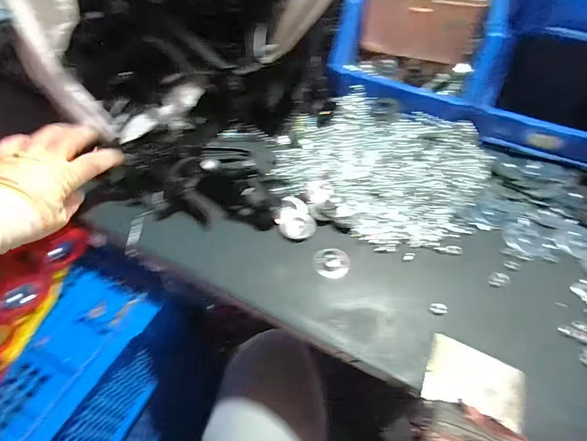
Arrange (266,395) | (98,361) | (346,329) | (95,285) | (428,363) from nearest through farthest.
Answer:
1. (428,363)
2. (346,329)
3. (98,361)
4. (95,285)
5. (266,395)

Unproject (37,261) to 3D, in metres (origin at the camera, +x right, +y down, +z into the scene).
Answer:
(-0.285, 0.045, 0.384)

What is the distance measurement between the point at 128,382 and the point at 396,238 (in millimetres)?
384

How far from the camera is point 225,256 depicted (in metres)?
0.39

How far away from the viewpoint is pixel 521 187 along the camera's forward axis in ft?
1.44

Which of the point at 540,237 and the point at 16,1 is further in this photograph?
the point at 540,237

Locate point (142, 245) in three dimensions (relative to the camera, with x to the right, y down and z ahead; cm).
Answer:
(-16.8, 2.7, 38.1)

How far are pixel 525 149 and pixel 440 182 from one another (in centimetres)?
13.7

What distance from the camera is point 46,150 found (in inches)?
13.30

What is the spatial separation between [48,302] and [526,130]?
63.9 centimetres

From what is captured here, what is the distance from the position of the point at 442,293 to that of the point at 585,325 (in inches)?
5.35

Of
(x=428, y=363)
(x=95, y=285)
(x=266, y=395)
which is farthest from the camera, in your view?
(x=266, y=395)

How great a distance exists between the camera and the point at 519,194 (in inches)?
17.08

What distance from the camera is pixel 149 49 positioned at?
437mm

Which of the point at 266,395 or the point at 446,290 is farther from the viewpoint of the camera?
the point at 266,395

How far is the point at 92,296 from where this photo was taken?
16.66 inches

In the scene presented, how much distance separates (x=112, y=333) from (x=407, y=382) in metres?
0.32

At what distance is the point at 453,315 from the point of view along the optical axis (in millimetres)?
333

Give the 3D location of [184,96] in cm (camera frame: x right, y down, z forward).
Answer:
(-14.9, -17.0, 46.1)

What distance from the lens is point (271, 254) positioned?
0.38 metres

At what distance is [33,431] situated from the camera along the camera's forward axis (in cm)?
33.3

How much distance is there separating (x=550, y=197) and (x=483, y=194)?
8.3 cm
